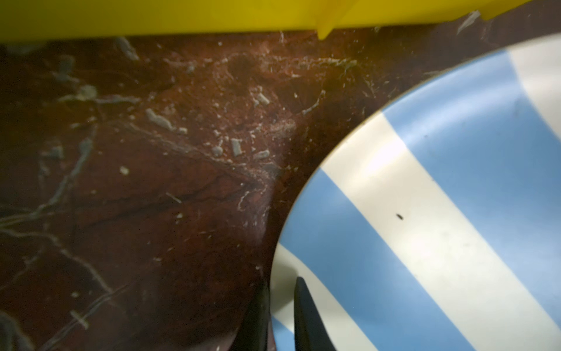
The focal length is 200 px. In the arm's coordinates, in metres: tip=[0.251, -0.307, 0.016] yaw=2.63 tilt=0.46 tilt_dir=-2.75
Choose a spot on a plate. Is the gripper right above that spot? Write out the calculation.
Plate: pixel (419, 240)
Going straight down, the gripper lands at: (278, 288)
Error right in the picture: about 0.052 m
Error up in the picture: about 0.027 m
Picture right, in the arm's axes = (cos(yaw), sin(yaw)) = (cos(2.63), sin(2.63)) = (-0.872, 0.490)
Picture up, in the arm's axes = (-sin(yaw), cos(yaw)) = (-0.490, -0.872)
Move = error right * picture right + error up * picture up = 0.052 * (-0.872, 0.490) + 0.027 * (-0.490, -0.872) = (-0.059, 0.002) m
New position = tip + move = (0.251, -0.307) + (-0.059, 0.002) = (0.192, -0.305) m
Distance to move = sqrt((-0.059)^2 + 0.002^2) = 0.059 m
Lined up (within 0.02 m)? 0.059 >= 0.02, so no
